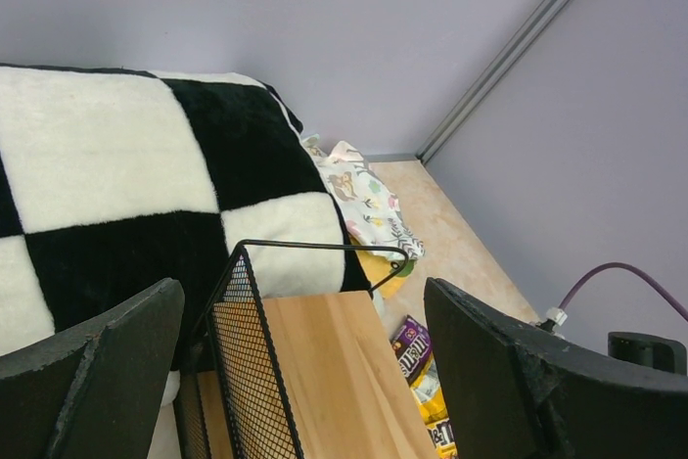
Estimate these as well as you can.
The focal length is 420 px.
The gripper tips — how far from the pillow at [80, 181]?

About 0.232 metres

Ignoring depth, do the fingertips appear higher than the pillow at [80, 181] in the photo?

No

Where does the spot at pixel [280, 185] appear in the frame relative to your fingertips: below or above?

Above

